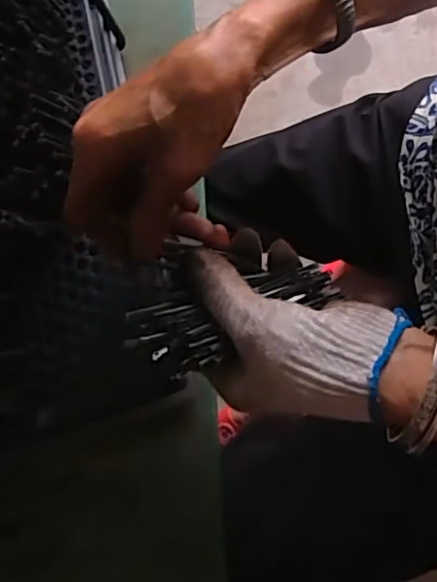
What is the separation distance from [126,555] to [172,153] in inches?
11.05

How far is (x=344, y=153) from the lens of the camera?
20.29 inches

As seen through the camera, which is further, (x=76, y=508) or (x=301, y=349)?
(x=76, y=508)

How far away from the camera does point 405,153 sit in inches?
19.12

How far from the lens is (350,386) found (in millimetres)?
280

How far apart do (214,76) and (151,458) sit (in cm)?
28.0

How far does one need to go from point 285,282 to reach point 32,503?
24.0 centimetres

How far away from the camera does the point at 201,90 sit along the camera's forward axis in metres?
0.272

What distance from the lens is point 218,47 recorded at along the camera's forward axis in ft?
0.892

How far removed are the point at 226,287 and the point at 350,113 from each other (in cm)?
29.4

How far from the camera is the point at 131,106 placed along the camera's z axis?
276 millimetres

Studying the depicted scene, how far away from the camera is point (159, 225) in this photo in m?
0.326

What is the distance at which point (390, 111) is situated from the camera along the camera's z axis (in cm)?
48.9

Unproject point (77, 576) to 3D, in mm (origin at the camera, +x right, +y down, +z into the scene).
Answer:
(-84, 175, 446)

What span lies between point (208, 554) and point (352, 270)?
26.4 centimetres

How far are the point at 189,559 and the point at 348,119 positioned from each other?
0.371 meters

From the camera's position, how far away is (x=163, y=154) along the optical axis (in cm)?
28.5

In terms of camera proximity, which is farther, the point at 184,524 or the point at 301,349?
the point at 184,524

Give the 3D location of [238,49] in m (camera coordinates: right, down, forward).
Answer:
(0.009, -0.122, 0.273)

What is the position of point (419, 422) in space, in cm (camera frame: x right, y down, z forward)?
(9.7, 6.0, 28.2)
